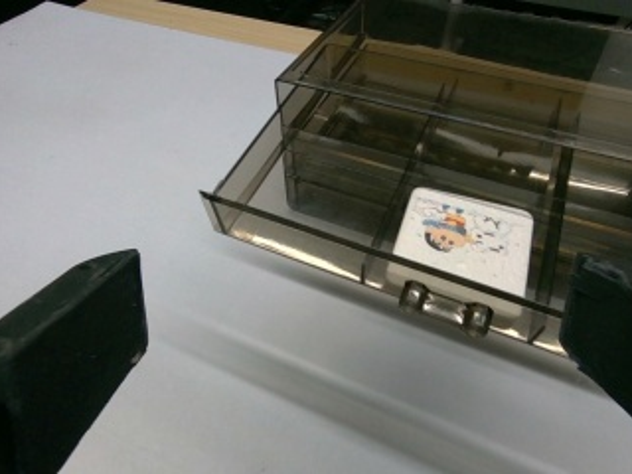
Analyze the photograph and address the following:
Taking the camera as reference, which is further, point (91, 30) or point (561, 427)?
point (91, 30)

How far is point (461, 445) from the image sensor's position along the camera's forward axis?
209 mm

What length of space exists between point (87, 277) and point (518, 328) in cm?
15.2

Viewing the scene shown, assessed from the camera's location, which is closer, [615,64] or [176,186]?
[615,64]

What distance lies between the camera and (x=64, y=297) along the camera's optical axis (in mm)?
67

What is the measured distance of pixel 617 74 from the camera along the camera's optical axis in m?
0.27

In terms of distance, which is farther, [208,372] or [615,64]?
[615,64]

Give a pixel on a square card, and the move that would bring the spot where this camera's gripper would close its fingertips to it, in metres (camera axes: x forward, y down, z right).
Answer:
[463,245], offset (0.081, -0.002, 0.058)

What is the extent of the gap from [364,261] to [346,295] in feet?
0.30

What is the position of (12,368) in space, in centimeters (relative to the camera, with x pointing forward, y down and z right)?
(5.5, 1.7, -3.9)

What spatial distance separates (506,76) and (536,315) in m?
0.20

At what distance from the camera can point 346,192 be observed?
0.877 feet

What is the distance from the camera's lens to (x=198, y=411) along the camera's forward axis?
0.727 ft

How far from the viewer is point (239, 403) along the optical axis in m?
0.22

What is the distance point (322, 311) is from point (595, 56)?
235 mm

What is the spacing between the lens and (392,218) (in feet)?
0.69

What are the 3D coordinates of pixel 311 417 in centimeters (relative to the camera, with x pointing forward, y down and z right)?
(21.9, 9.2, -0.2)

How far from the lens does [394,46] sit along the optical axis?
309mm
